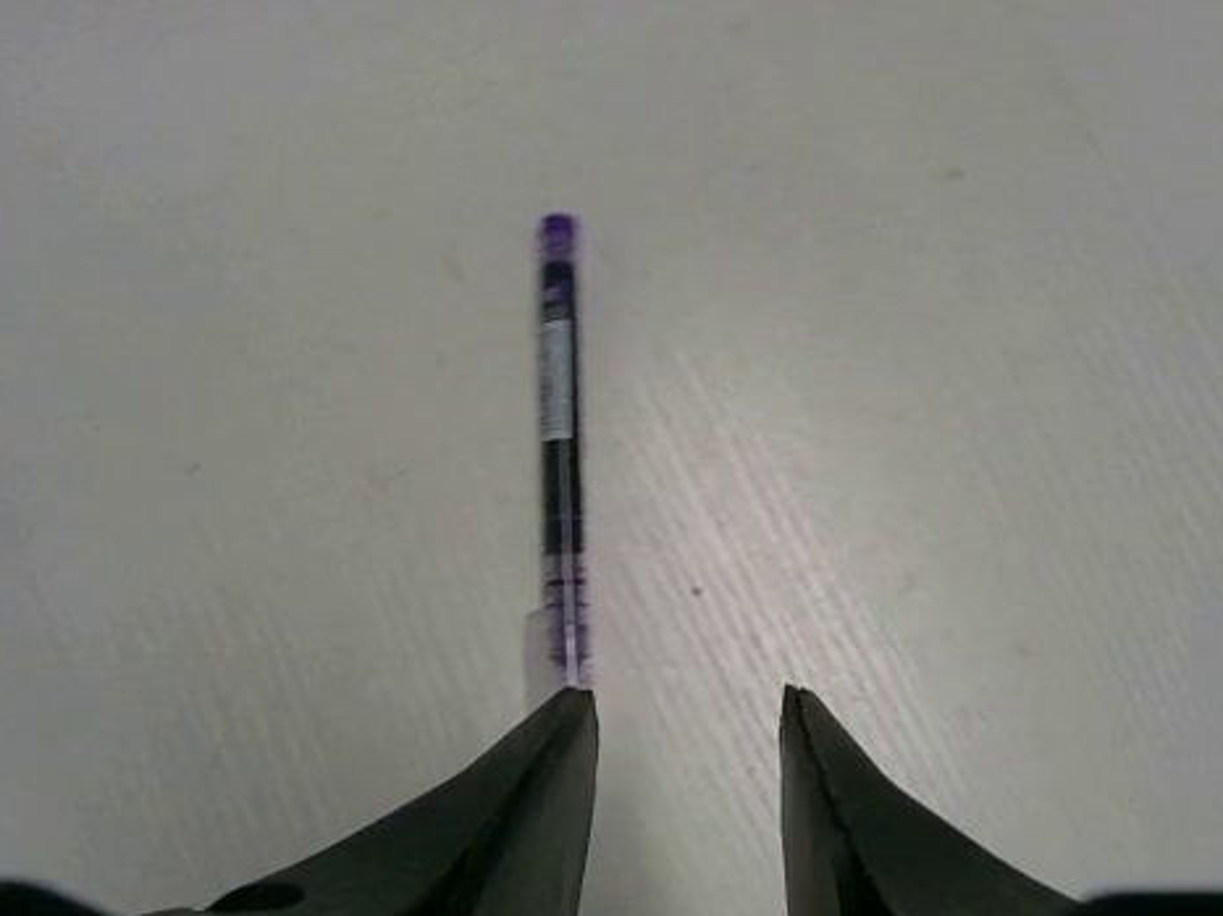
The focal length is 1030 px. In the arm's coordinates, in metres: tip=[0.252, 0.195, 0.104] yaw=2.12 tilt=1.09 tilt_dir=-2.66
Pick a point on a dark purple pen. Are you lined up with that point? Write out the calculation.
Dark purple pen: pixel (557, 237)
Going straight down, the gripper lands at: (652, 749)
Error right in the image ≈ -0.026 m
Error up in the image ≈ 0.125 m
Image right, in the arm's axes = (cos(yaw), sin(yaw)) = (cos(2.12), sin(2.12)) = (-0.522, 0.853)
Image up, in the arm's axes = (-sin(yaw), cos(yaw)) = (-0.853, -0.522)
Move = error right × image right + error up × image up = -0.026 × (-0.522, 0.853) + 0.125 × (-0.853, -0.522) = (-0.093, -0.087) m
Target = tip + move = (0.252, 0.195) + (-0.093, -0.087) = (0.159, 0.108) m
Length of the move = √((-0.093)² + (-0.087)²) = 0.127 m
Lined up (within 0.02 m)? 0.127 ≥ 0.02, so no
